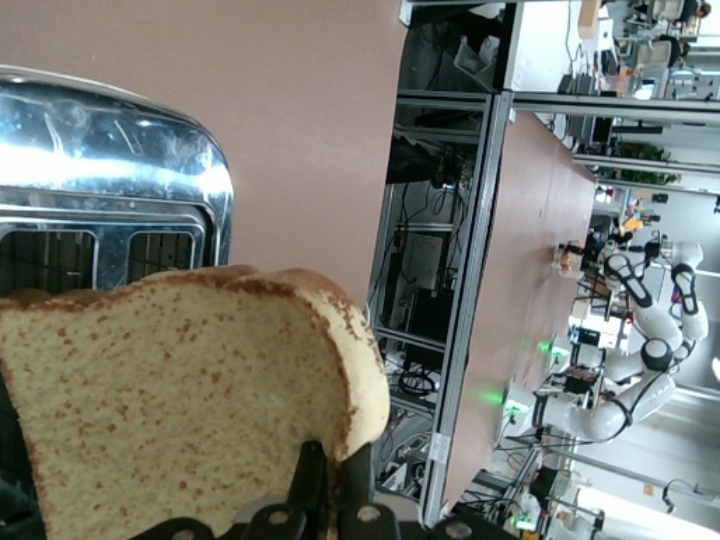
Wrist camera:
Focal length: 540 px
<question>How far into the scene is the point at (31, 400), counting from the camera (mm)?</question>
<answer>I'd estimate 181 mm.</answer>
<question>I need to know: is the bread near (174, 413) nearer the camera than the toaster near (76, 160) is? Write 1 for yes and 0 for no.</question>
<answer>1</answer>
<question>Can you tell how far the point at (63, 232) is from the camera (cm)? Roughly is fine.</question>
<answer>Close to 20 cm.</answer>
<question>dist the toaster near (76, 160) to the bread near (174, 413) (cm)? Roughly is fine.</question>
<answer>10 cm or so.</answer>
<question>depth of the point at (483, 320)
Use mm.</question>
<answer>1573 mm from the camera.</answer>
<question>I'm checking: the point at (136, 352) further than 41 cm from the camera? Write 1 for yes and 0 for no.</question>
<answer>0</answer>
